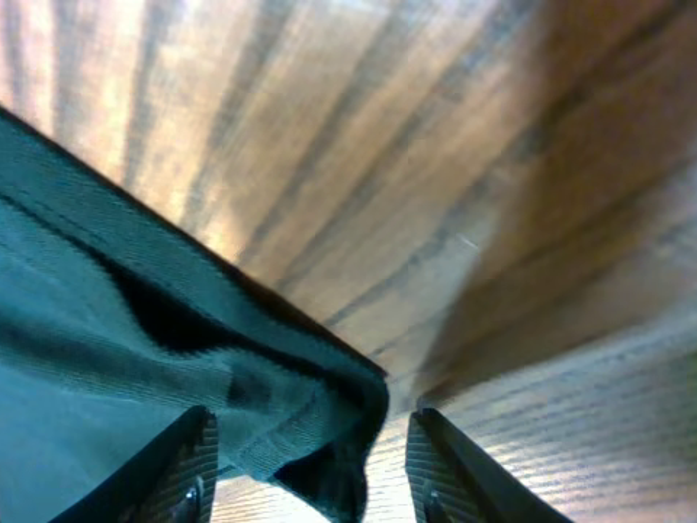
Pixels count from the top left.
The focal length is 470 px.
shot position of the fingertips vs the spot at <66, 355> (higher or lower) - Lower.
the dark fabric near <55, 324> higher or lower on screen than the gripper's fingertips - Higher.
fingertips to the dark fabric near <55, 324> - Left 6.2 centimetres; up 0.9 centimetres; forward 2.5 centimetres.
